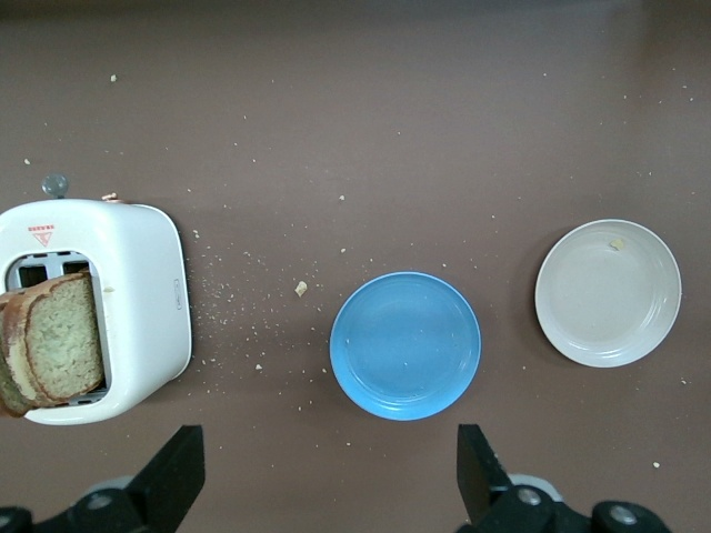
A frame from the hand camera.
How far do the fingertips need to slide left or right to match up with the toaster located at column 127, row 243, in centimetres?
left 22.1 centimetres
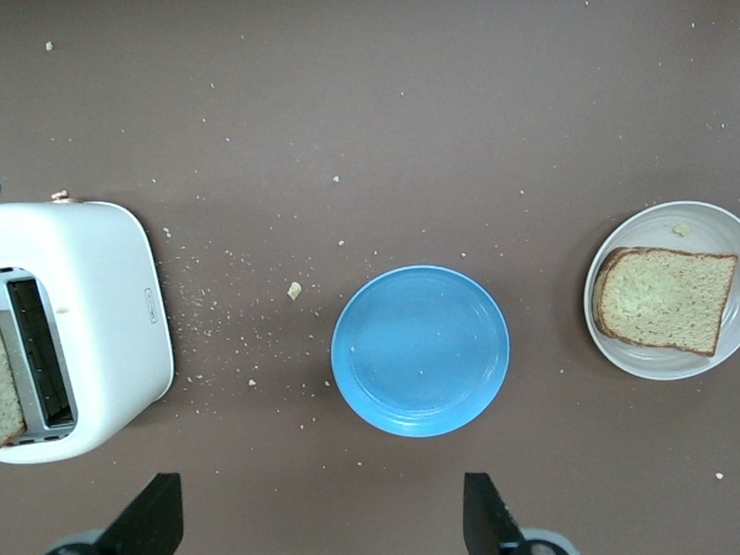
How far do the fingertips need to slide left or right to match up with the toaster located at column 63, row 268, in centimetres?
left 22.3 centimetres
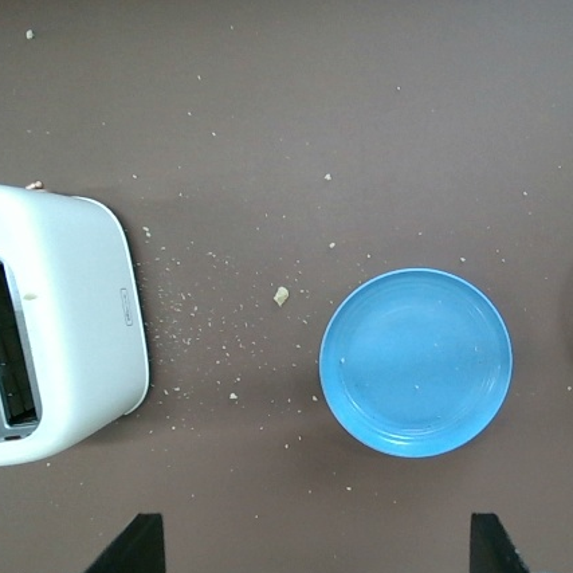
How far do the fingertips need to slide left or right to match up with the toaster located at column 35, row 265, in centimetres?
left 22.9 centimetres
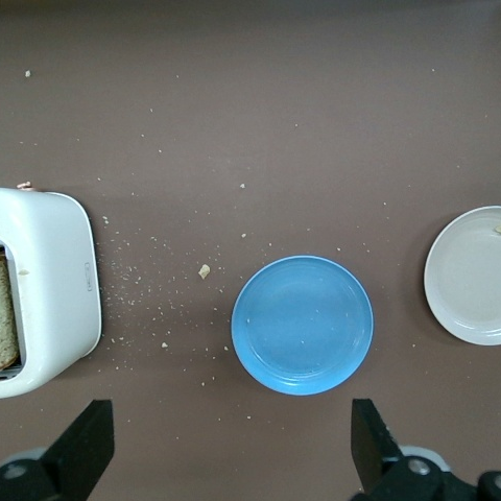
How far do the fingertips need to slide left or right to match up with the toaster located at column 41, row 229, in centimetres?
left 22.2 centimetres
